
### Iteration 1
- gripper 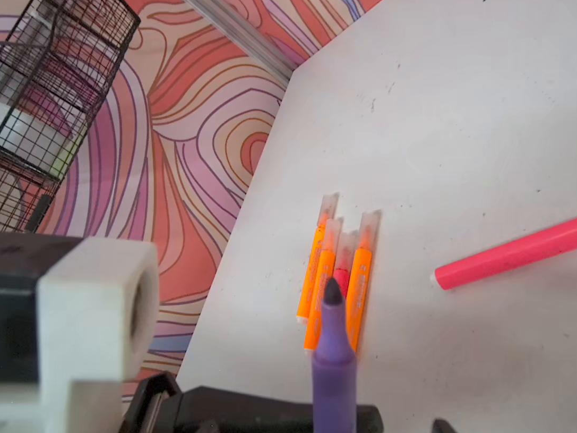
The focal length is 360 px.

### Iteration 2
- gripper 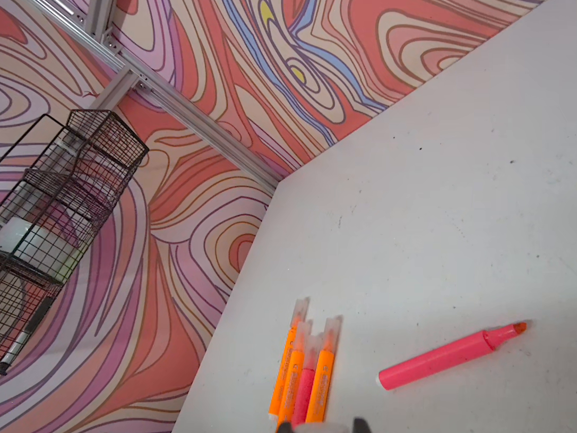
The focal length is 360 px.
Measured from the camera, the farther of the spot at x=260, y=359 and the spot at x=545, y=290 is the spot at x=260, y=359.
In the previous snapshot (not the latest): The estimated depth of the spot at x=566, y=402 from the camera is 159 mm.
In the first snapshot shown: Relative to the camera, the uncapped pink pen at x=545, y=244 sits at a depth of 188 mm.
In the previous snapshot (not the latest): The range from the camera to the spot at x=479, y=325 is 210 mm.
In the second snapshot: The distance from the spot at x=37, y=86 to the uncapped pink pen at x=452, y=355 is 793 mm.
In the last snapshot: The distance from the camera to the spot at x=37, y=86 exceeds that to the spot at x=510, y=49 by 298 mm.
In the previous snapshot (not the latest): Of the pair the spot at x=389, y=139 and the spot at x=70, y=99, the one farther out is the spot at x=70, y=99.
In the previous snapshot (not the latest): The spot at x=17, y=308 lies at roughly 88 mm from the camera.
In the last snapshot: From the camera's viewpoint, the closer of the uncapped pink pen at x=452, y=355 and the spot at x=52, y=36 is the uncapped pink pen at x=452, y=355.
